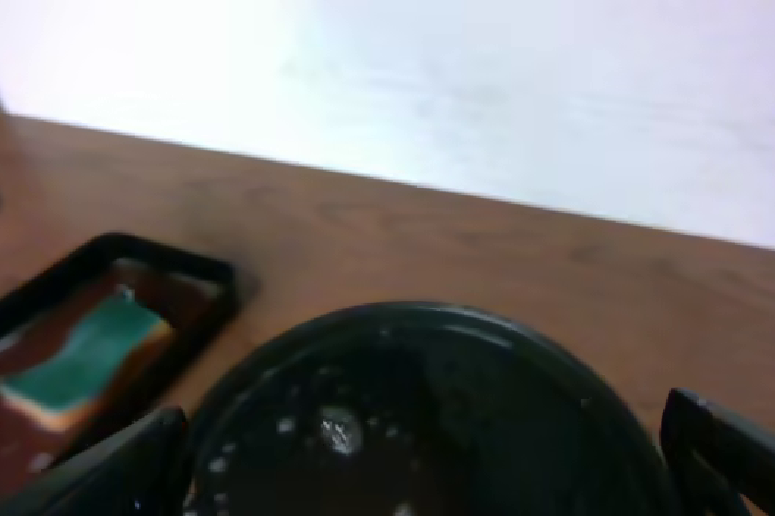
1. The wet tray at (x=536, y=383): still ahead of the fingertips after they advance 4.7 inches in the direction they face?
yes
2. Looking at the gripper, is the wet tray at (x=536, y=383) off to its left or its right?
right
